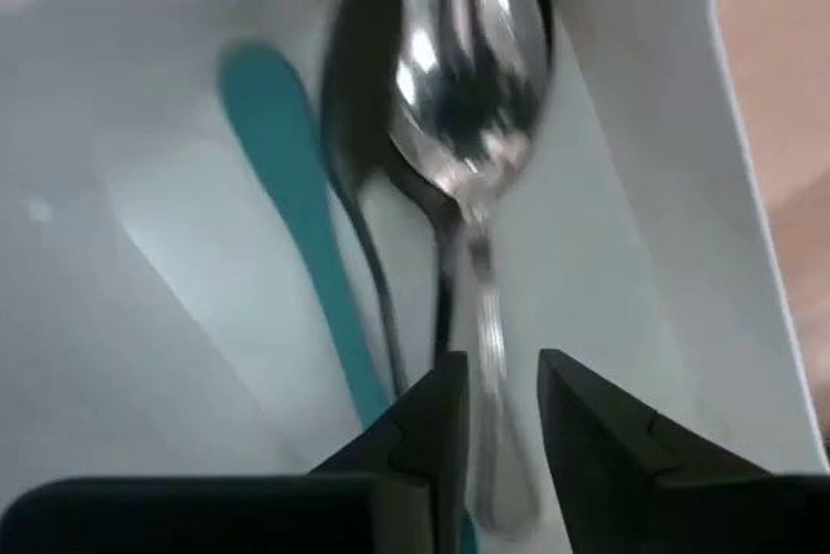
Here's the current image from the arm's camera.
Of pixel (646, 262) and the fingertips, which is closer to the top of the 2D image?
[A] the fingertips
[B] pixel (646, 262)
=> [B] pixel (646, 262)
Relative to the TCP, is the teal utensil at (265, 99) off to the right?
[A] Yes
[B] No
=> [B] No
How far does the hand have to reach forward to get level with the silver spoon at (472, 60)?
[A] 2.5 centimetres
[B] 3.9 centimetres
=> [A] 2.5 centimetres
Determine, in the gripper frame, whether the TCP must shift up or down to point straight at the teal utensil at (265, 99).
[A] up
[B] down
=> [A] up
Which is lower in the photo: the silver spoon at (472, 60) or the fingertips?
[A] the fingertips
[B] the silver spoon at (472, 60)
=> [A] the fingertips
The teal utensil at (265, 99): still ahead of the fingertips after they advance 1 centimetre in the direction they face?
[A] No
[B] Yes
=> [B] Yes
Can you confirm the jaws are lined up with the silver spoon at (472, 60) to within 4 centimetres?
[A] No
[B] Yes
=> [A] No
